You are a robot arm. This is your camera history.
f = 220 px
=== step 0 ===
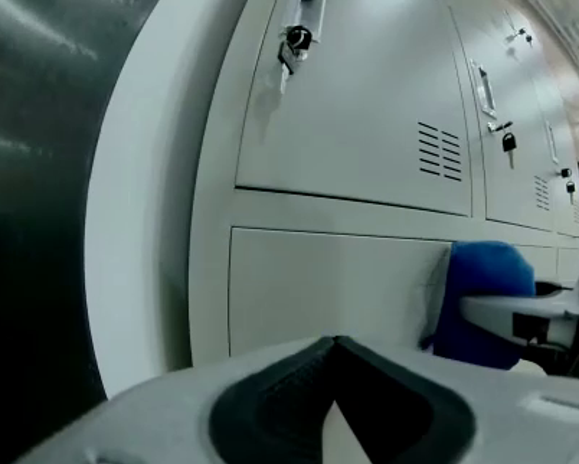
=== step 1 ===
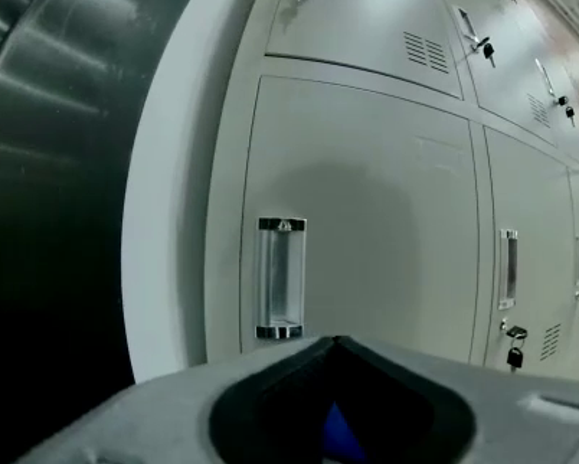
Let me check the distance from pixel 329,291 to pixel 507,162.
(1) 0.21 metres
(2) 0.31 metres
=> 2
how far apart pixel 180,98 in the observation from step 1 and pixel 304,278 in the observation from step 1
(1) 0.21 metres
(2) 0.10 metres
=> 1
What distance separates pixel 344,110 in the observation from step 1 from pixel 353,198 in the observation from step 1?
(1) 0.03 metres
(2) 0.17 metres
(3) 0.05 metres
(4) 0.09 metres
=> 4
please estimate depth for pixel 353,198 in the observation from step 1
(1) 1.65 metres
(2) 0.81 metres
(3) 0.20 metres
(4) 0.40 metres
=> 3
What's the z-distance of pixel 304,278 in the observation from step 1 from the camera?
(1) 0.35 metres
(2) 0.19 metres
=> 2
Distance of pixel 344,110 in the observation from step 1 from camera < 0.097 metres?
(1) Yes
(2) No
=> 2
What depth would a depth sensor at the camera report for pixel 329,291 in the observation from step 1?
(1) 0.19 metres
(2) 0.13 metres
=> 1
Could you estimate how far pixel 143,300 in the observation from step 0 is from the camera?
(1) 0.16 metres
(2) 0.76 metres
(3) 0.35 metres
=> 1
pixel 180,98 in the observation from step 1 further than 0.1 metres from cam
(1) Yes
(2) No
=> 1
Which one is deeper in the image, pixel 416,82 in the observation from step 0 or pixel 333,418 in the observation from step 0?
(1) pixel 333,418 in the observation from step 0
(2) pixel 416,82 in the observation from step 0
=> 2
